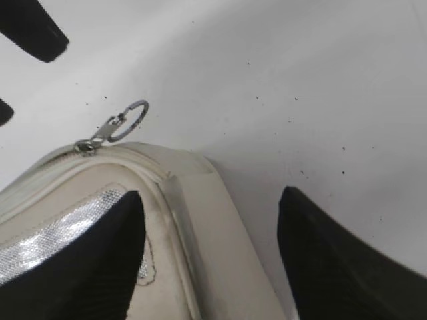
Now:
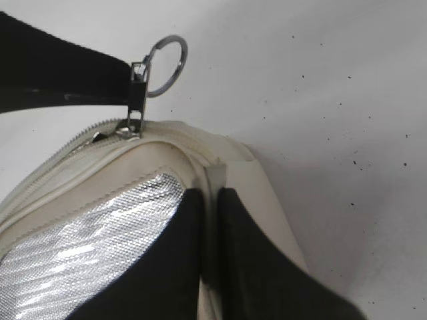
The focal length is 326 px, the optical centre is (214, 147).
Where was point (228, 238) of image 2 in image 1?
on the gripper
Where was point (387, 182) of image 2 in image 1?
[328, 188]
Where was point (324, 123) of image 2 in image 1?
[275, 138]
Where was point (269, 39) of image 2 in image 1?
[227, 65]
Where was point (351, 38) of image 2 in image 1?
[296, 66]
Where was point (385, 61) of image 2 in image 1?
[324, 86]
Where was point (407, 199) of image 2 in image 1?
[345, 202]
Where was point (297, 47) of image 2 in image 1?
[251, 72]
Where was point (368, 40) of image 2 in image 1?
[310, 67]
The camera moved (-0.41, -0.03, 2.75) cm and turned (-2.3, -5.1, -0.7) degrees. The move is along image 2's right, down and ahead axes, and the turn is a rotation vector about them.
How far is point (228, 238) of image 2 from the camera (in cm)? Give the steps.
Same point in image 1: it moves with the camera, so can't triangulate
Depth ~ 8.6 cm
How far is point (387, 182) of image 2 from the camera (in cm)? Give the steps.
Same point in image 1: (328, 188)
Lens distortion: small
With the camera's turn undone = (328, 188) rotated by (2.3, 5.1, 0.7) degrees = (361, 178)
Disparity in x = 361 - 387 = -26 px
Pixels from centre = 361 - 214 = 147 px
Depth = (focal length * move right - pixels from centre * move ahead) / disparity = (326 * (-0.41) - 147 * 2.75) / (-26) = (-133.66 - 404.25) / (-26) = -537.91 / (-26) = 20.7 cm
